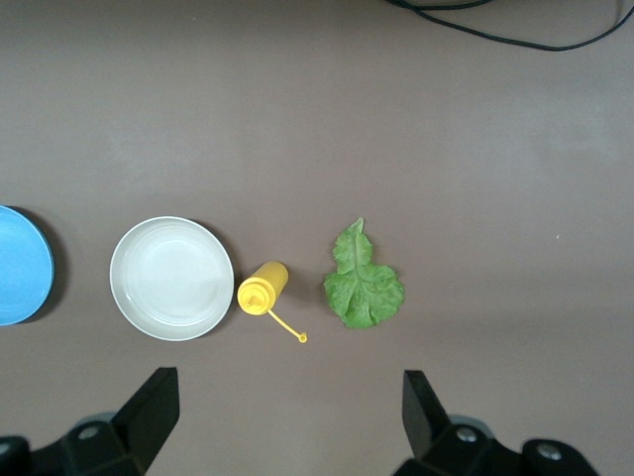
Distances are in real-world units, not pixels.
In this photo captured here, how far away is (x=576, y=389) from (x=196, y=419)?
62.7 cm

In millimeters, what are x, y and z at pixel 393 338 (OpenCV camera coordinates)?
(120, 160, 617)

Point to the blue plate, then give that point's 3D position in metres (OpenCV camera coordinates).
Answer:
(20, 265), at (-0.483, 0.042, 0.613)

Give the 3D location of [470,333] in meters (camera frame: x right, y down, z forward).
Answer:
(0.240, 0.150, 0.609)

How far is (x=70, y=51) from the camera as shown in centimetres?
58.9

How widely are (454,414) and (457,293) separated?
8.00 inches

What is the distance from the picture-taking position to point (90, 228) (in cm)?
62.0

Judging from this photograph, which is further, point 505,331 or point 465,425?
point 505,331

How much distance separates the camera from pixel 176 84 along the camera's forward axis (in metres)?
0.587

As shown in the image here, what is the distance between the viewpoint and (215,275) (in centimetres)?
61.4

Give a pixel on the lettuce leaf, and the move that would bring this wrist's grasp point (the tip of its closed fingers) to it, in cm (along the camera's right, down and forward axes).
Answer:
[363, 284], offset (7.8, 0.8, 42.5)

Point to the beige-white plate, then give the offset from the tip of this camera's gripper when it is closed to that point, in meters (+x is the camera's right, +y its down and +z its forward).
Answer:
(172,278), offset (-0.226, 0.003, 0.455)

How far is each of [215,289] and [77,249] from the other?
239 mm

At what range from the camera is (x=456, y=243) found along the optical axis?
23.39 inches

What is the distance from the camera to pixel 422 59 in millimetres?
565

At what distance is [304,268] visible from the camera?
611mm

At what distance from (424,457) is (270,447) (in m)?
0.641

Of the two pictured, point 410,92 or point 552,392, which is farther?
point 552,392

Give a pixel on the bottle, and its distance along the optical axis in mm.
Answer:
(263, 288), 460 mm

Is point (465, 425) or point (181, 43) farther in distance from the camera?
point (181, 43)

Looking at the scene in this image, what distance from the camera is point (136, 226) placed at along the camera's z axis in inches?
23.25
